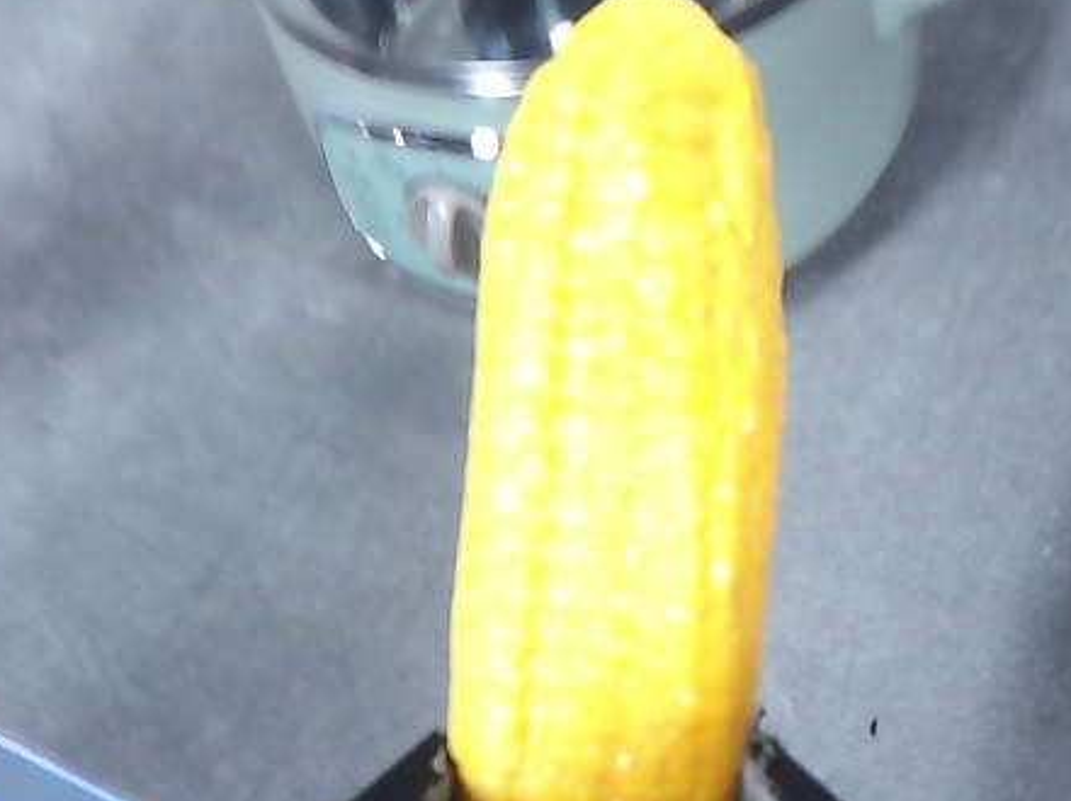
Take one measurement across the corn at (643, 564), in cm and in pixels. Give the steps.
Real span: about 3.4 cm
Edges: (458, 552), (768, 573)
Apparent span = sqrt((768 - 458)^2 + (573 - 552)^2) = 311 px
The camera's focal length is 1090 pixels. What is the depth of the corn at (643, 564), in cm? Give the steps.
Depth = focal length * real span / apparent span = 1090 * 3.4 / 311 = 11.9 cm
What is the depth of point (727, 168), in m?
0.116
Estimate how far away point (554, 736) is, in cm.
11.4
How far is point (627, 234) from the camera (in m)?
0.112
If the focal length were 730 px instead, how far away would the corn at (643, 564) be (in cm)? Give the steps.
Depth = focal length * real span / apparent span = 730 * 3.4 / 311 = 8.0 cm
